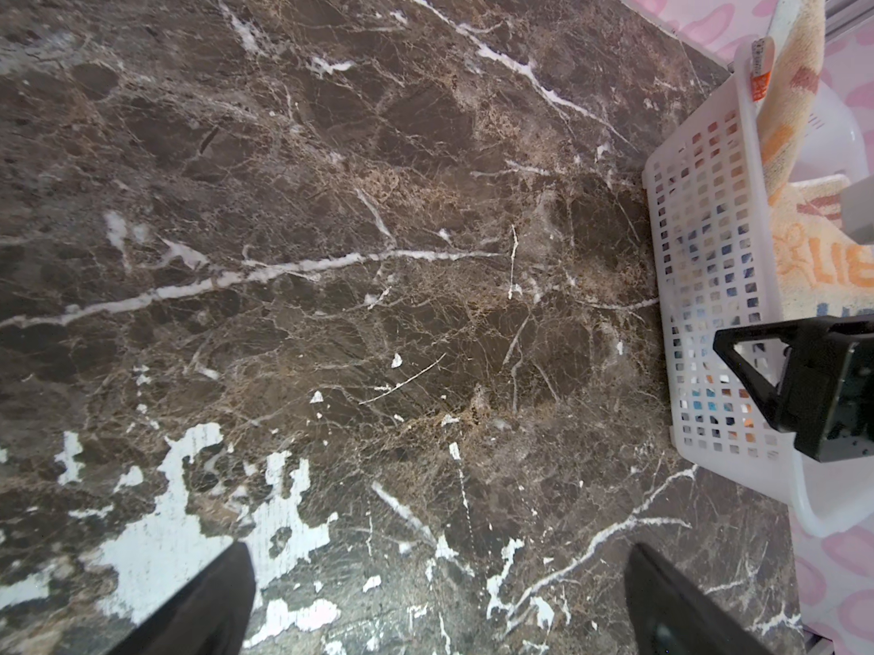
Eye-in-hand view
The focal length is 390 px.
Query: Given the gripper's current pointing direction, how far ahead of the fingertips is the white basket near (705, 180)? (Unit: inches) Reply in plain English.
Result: Estimated 10.9 in.
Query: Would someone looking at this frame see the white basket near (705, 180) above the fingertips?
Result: Yes.
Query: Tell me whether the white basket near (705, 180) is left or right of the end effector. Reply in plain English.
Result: For the white basket near (705, 180), it's right.
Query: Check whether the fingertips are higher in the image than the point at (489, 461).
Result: No.
